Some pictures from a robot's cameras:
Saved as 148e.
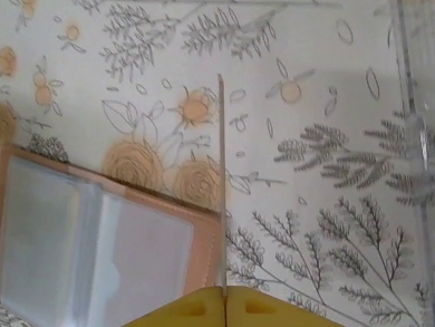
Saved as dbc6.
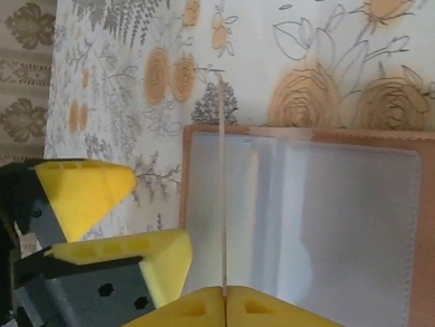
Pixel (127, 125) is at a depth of 34 cm.
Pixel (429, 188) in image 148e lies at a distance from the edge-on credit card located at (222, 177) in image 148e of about 9 cm.
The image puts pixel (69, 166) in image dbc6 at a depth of 28 cm.
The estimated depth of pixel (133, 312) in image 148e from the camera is 23 cm.
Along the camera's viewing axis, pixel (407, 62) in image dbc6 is 13 cm out.
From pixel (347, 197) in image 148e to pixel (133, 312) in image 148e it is 13 cm.
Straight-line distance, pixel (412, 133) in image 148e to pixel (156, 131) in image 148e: 12 cm.
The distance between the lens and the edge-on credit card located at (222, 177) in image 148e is 21 cm.
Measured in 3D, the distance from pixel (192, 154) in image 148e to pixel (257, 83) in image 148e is 5 cm.
